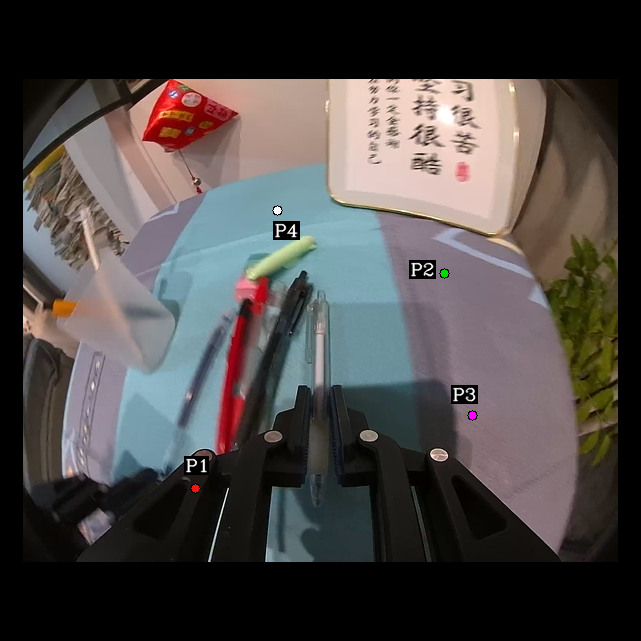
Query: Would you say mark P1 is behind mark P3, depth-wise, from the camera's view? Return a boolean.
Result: false
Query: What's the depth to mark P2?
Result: 15.8cm
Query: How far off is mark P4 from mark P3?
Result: 26.3cm
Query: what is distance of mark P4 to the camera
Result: 23.0cm
